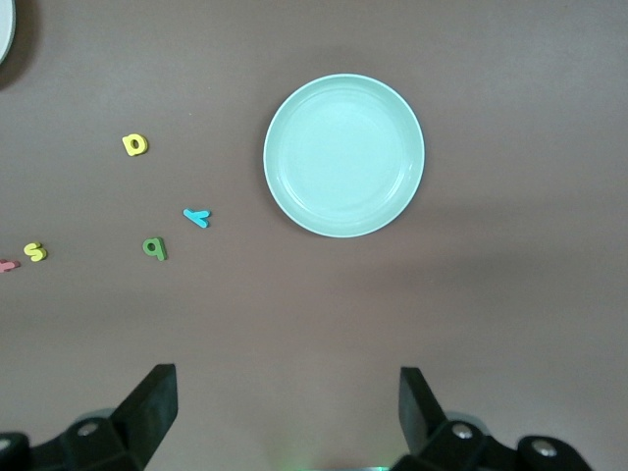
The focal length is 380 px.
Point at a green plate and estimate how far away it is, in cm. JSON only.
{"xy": [342, 155], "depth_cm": 48.6}
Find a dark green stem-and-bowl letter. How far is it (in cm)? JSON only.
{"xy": [155, 247], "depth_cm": 51.1}
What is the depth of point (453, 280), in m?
0.541
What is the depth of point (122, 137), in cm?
47.6
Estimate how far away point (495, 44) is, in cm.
46.1
